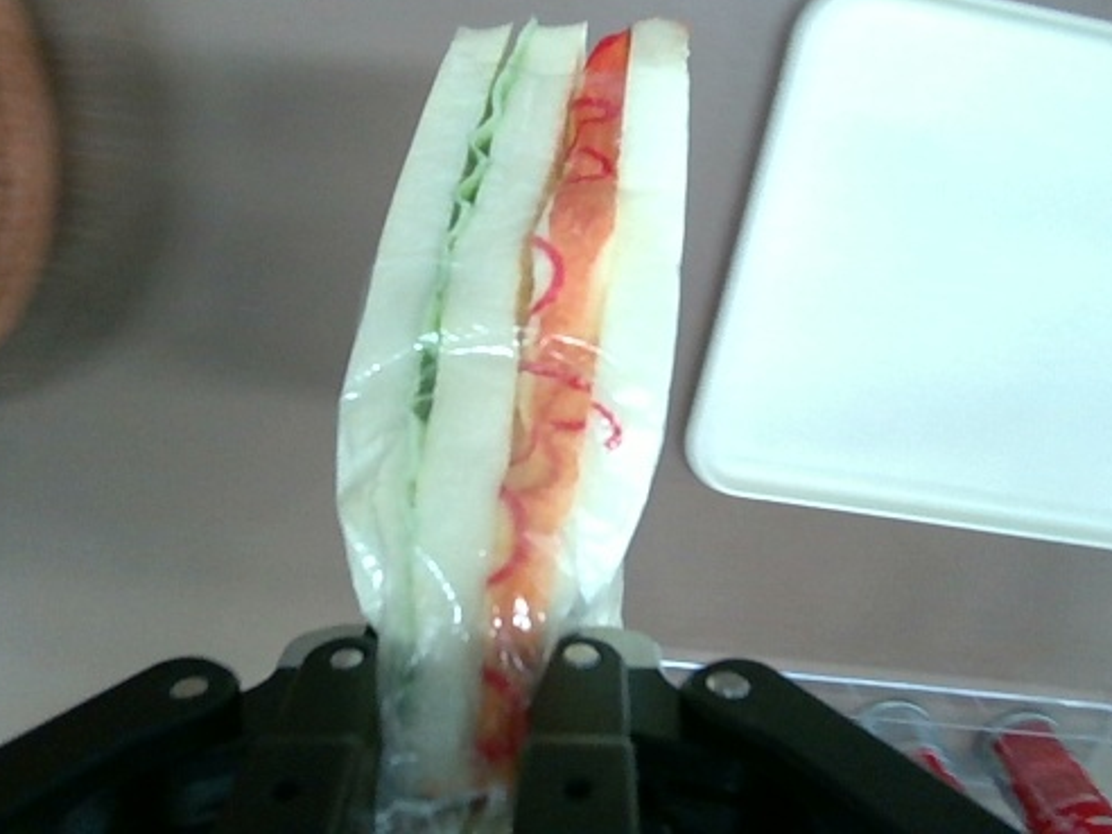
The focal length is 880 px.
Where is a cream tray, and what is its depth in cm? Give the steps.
Location: (1022, 267)
Edges: (975, 530), (1050, 9)
Apparent size = √((1050 - 975)² + (530 - 9)²) = 526 px
Physical size ≈ 27.6 cm
Distance = focal length · physical size / apparent size = 880 · 27.6 / 526 = 46.2 cm
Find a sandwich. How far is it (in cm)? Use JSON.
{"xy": [523, 383], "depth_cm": 13.3}
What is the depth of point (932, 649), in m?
0.518
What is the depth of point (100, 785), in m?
0.093
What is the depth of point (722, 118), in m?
0.408
